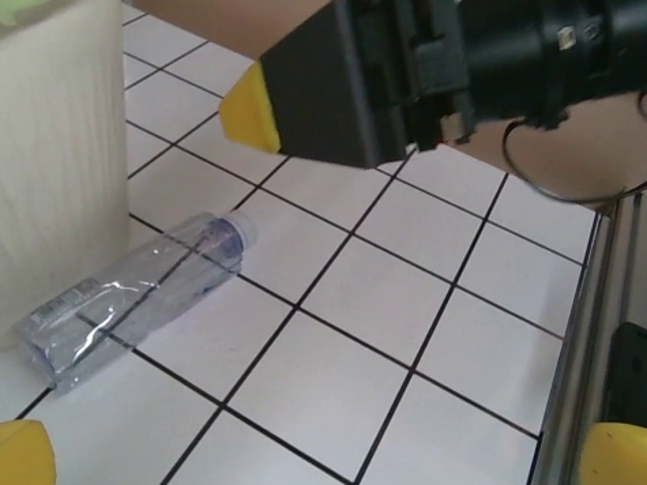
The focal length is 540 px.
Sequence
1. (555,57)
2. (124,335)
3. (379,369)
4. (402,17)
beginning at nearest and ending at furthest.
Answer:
(402,17)
(555,57)
(124,335)
(379,369)

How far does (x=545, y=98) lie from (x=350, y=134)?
0.089m

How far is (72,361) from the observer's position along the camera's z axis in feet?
1.128

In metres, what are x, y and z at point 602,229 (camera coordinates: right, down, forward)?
(0.285, -0.013, 0.556)

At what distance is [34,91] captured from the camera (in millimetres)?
250

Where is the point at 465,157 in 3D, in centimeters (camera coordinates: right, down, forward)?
(15.6, -9.4, 60.1)

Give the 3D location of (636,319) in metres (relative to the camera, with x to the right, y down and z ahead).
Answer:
(0.274, 0.068, 0.474)

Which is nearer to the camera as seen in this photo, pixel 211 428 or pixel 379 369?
pixel 211 428

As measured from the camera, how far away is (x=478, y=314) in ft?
1.472

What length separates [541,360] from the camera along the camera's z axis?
0.428 metres

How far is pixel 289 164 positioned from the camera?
21.29 inches

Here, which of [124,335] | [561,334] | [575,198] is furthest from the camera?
[575,198]

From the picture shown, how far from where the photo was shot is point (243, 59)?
0.666m

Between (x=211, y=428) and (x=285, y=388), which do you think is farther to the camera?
(x=285, y=388)

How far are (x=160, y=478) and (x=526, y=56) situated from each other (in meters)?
0.297

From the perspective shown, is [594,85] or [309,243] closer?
[594,85]

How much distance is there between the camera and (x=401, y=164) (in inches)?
22.53

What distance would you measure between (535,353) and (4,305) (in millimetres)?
384

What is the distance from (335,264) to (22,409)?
25.3 centimetres

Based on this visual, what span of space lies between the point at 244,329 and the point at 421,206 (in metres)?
0.226

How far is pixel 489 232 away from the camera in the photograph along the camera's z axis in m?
0.522

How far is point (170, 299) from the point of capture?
0.391 m

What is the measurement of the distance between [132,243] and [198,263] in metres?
0.076
